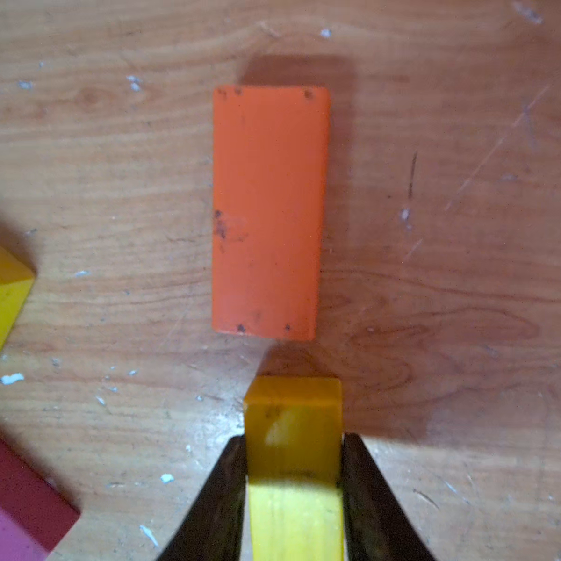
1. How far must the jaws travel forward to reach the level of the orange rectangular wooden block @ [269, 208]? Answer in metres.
roughly 0.018 metres
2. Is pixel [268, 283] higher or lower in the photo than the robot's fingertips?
higher
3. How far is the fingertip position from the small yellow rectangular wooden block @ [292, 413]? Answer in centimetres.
roughly 1.9 centimetres
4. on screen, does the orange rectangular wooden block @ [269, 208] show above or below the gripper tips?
above
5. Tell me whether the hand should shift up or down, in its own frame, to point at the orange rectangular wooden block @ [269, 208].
up
